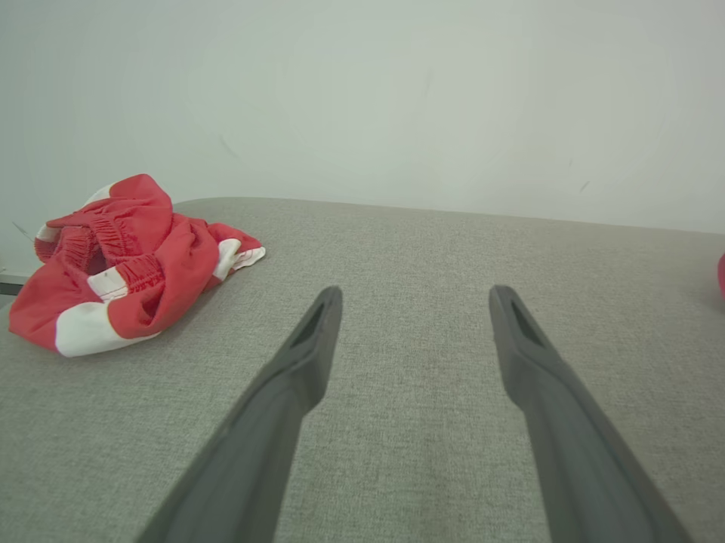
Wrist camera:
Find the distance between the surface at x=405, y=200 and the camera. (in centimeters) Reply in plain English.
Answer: About 63.0 cm from the camera.
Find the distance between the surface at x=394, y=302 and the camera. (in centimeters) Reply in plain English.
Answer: About 27.5 cm from the camera.
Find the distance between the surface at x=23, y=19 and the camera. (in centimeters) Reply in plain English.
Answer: About 61.1 cm from the camera.
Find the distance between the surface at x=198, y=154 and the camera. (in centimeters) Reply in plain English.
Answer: About 66.4 cm from the camera.
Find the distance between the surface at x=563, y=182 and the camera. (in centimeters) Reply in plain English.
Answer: About 56.2 cm from the camera.
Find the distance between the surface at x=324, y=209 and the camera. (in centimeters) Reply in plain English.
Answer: About 45.7 cm from the camera.
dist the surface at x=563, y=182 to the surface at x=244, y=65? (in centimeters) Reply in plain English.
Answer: It's about 52.3 cm.
